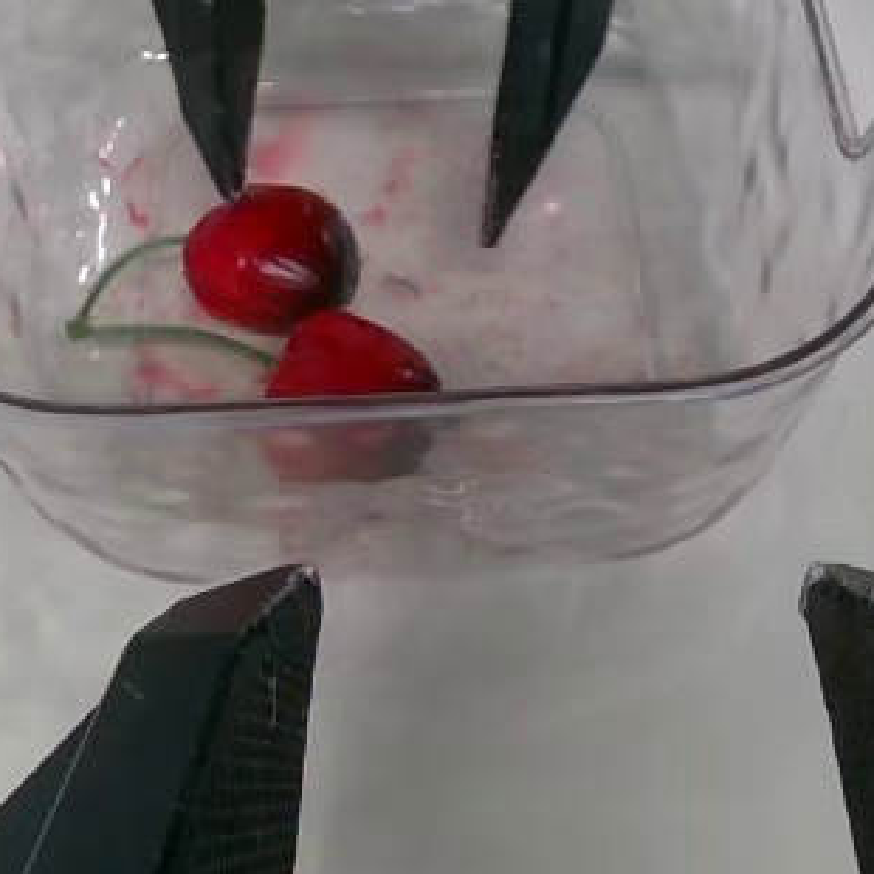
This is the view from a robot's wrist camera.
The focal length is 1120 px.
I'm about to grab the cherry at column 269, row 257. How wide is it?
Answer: 0.030 m
